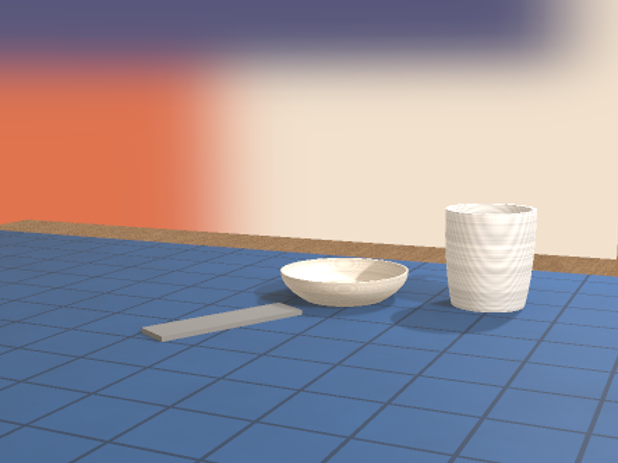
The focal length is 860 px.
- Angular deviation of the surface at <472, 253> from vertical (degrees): 3°
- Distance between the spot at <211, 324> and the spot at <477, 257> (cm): 22.3cm
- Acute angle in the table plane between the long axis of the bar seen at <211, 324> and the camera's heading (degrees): 53°
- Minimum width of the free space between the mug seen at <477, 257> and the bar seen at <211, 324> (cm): 13.1cm
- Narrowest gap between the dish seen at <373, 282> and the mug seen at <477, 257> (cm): 3.4cm
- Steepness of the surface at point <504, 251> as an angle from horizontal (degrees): 87°
